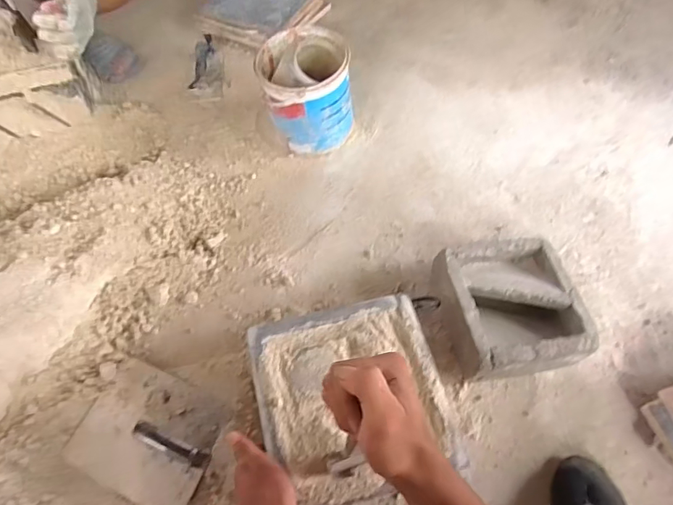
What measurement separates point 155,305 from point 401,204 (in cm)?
48.1

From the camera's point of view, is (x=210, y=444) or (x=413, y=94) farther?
(x=413, y=94)

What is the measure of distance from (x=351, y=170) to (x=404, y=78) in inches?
12.02

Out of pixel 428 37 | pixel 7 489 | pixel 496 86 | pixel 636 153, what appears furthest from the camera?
pixel 428 37

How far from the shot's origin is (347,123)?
0.929m

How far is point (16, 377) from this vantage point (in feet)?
2.209

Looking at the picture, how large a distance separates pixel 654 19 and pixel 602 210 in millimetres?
725

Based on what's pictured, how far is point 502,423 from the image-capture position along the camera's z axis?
27.64 inches

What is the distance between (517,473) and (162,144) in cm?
90.3

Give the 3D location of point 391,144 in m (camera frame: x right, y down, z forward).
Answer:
(0.114, -0.226, 0.958)

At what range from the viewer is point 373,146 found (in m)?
0.957

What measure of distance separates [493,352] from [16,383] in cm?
69.9

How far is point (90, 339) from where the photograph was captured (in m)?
0.729

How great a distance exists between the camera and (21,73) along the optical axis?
0.814m

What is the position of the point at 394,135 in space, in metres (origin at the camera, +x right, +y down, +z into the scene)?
(0.122, -0.247, 0.967)

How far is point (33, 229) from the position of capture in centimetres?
74.0

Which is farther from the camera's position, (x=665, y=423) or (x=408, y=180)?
(x=408, y=180)

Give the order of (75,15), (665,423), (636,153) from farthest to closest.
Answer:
(636,153), (75,15), (665,423)

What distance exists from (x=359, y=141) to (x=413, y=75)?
254mm

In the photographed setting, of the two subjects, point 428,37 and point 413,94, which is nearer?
point 413,94

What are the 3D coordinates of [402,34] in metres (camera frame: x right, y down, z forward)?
(0.171, -0.563, 1.181)

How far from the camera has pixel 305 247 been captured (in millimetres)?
846

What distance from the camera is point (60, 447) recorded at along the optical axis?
0.662m
